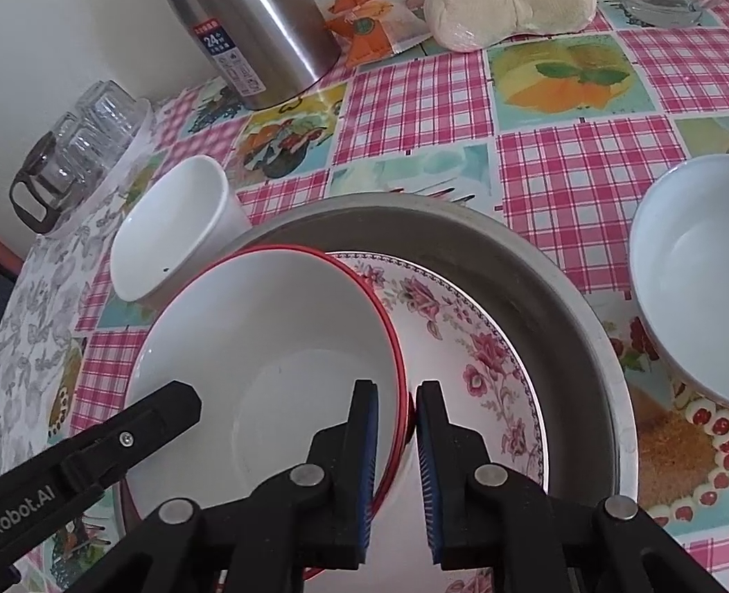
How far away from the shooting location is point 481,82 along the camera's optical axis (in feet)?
0.94

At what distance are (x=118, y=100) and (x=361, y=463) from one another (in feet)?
2.09

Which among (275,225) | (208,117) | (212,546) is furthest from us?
(208,117)

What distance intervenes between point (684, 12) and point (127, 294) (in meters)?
0.50

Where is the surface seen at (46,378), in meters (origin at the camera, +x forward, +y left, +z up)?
(0.366, 0.351, -0.093)

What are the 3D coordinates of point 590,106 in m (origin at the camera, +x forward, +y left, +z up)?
(0.238, -0.152, 0.128)

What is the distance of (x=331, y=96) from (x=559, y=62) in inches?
8.12

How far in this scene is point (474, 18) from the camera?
28.2 cm

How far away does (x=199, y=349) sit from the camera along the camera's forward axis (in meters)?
0.17

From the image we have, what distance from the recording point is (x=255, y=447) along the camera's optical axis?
172 millimetres

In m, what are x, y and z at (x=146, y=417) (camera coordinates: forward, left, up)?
(0.135, 0.079, -0.044)

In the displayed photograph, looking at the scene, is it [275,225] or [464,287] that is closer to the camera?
[464,287]

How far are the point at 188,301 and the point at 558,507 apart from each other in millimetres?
142

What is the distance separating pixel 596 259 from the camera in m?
0.20

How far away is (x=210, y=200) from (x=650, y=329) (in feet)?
0.98

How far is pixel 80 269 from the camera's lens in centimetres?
43.2

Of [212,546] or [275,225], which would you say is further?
[275,225]

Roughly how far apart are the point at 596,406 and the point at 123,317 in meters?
0.37

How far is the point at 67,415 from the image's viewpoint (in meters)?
0.32

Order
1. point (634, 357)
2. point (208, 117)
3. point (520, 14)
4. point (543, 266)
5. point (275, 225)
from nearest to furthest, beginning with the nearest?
point (543, 266), point (634, 357), point (275, 225), point (520, 14), point (208, 117)

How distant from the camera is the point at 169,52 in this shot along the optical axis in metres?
0.52

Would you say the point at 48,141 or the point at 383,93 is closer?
the point at 383,93

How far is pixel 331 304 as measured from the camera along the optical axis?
0.15 meters
